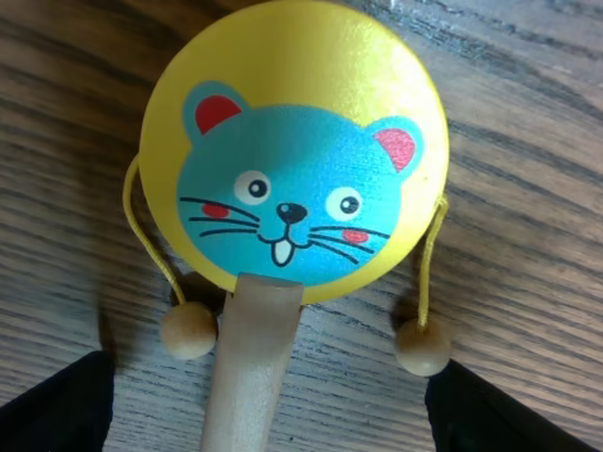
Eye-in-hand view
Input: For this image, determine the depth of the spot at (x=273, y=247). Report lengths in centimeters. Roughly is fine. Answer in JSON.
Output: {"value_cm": 7}
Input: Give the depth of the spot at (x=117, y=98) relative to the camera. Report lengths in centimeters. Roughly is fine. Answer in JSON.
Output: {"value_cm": 7}
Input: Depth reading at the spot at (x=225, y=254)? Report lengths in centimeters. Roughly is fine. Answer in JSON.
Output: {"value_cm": 7}
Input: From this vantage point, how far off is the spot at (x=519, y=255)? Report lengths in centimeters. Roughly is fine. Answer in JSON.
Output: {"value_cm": 9}
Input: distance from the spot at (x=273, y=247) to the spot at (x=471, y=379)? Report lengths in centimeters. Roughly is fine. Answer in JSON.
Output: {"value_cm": 5}
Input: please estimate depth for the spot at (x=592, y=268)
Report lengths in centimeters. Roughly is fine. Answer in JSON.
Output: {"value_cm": 9}
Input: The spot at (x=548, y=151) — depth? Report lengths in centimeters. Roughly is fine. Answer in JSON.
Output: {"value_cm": 8}
